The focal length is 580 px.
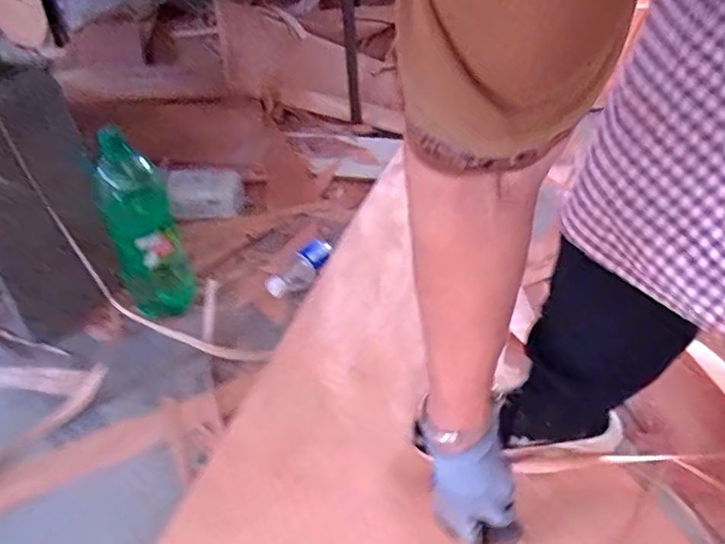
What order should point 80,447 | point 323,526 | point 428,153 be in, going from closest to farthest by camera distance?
point 428,153 < point 323,526 < point 80,447

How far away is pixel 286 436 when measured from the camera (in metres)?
0.769

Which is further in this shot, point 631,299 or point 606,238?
point 631,299

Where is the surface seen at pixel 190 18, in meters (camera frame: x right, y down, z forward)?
(-0.482, -0.711, 1.642)

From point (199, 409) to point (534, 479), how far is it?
0.460 m

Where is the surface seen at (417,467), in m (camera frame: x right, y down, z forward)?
(0.070, 0.247, 0.739)

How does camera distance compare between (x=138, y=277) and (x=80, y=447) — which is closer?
(x=80, y=447)

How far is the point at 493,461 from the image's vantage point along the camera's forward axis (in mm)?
420

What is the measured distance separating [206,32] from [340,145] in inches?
24.75

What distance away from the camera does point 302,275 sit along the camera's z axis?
1026 millimetres

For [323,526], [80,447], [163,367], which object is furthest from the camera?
[163,367]

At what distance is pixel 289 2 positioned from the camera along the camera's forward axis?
171.9 centimetres

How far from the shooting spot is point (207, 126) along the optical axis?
123.8 centimetres

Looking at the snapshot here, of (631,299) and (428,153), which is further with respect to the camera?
(631,299)

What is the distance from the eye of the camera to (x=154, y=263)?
882 millimetres

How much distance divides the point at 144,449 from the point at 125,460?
0.089 feet

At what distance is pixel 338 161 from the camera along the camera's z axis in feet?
4.260

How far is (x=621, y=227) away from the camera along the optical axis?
0.440m

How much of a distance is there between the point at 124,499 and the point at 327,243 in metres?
0.511

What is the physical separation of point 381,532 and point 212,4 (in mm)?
1313

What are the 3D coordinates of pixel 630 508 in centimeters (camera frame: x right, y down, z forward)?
(32.6, 28.7, 71.0)

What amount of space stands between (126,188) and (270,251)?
306mm

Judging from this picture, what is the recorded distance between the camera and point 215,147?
122.9 cm
